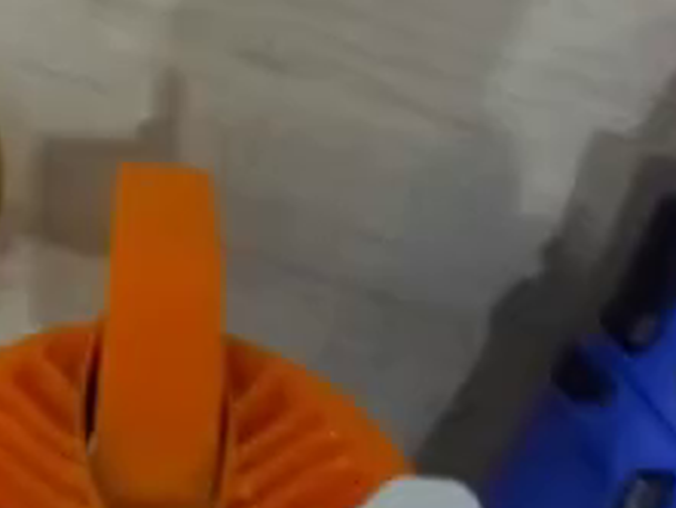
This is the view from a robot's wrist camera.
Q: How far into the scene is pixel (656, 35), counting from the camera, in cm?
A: 26.2 centimetres
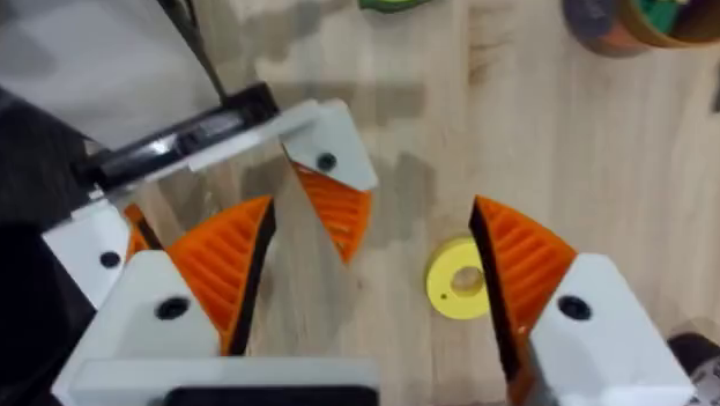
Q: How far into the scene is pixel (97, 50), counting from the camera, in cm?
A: 13.7 centimetres
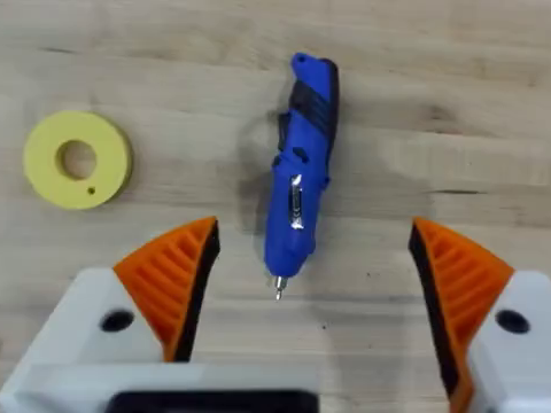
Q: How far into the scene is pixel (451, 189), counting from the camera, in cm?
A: 42.6 centimetres
